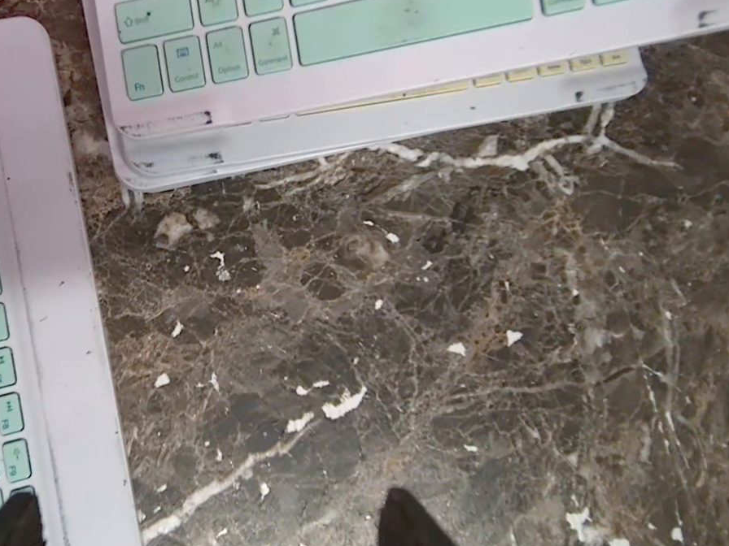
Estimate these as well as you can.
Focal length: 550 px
1. How far does point (726,504) lie from the point of view of this shot? Measure in mm. Roughly is fine.
approximately 323 mm
2. Give the depth of point (320,172) relative to the camera. Measure in mm. Roughly is fine.
approximately 250 mm
3. Between point (100,264) and point (439,429), which is further from where the shot was taken?
point (439,429)
